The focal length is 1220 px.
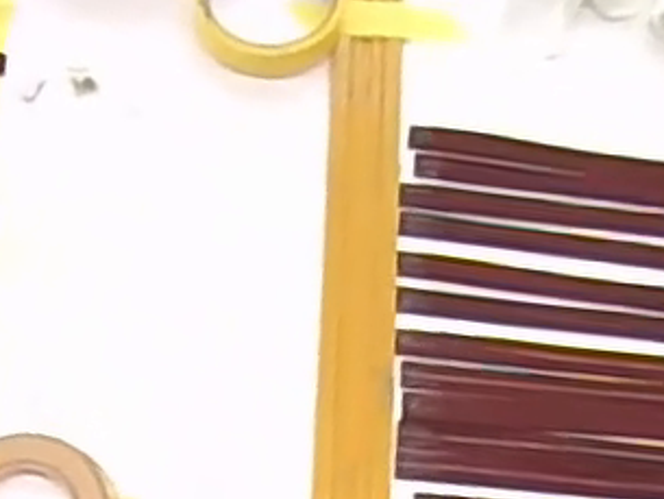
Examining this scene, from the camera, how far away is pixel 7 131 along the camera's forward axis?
0.707m

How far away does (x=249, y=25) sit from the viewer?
0.758m

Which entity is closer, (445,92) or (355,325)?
(355,325)

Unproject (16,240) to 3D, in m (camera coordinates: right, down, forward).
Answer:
(-0.182, -0.005, 0.694)

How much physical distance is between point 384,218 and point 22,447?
0.243 meters

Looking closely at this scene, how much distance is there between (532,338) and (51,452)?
0.285 meters

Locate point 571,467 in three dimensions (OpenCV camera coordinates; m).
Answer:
(0.130, 0.119, 0.678)

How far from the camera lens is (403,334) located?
0.680 metres

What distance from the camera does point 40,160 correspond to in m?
0.709

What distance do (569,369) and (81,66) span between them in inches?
13.33

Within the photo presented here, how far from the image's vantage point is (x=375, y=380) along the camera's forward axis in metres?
0.663

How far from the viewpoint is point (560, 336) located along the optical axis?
2.370 ft

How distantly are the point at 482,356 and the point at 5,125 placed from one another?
0.307 metres

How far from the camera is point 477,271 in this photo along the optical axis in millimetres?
716

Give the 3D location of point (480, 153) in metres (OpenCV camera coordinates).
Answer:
(0.087, -0.057, 0.739)

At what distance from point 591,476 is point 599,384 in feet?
0.190

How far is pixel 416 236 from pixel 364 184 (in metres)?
0.042

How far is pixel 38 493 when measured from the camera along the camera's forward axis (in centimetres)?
58.2

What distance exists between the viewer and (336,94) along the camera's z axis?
732mm
